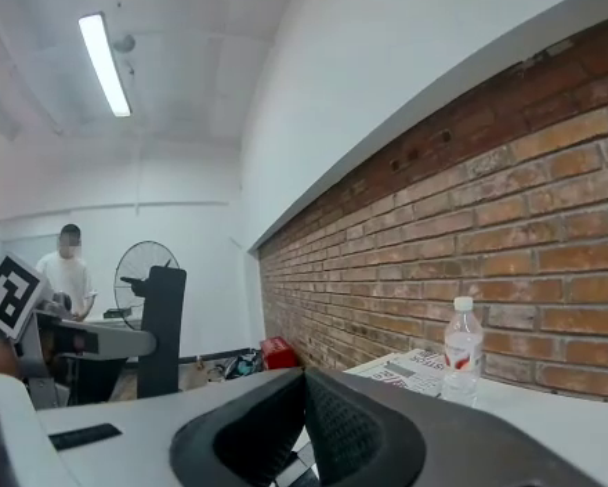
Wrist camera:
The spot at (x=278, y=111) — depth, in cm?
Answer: ~134 cm
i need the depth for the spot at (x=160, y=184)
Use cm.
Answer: ~251 cm
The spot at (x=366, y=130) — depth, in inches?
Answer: ~22 in
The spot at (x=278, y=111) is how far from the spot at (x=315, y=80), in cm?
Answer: ~58 cm
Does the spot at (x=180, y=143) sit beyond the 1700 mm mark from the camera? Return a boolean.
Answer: True
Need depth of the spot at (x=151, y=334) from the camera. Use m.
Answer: ~0.19 m
